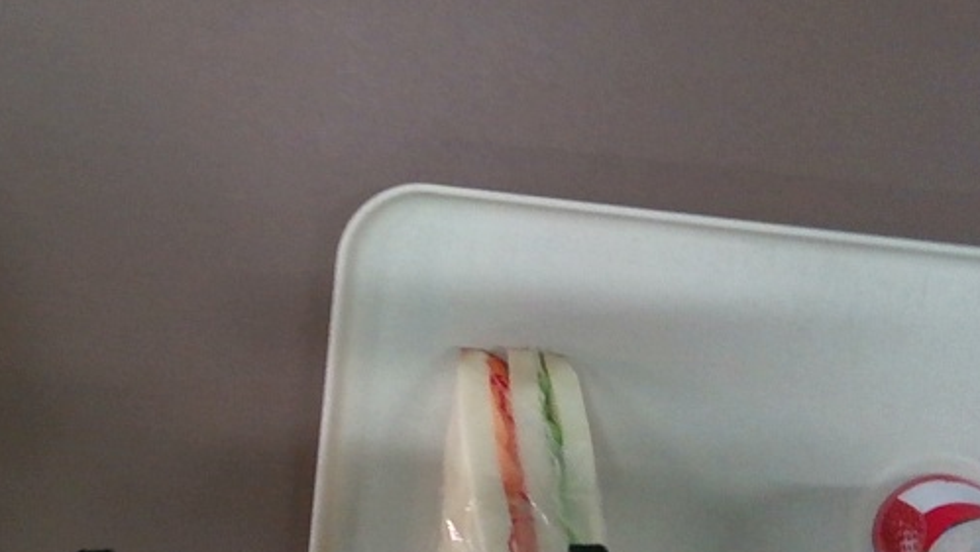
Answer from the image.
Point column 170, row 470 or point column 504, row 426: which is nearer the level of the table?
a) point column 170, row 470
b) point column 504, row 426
a
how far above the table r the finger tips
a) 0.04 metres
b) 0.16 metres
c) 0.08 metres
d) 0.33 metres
b
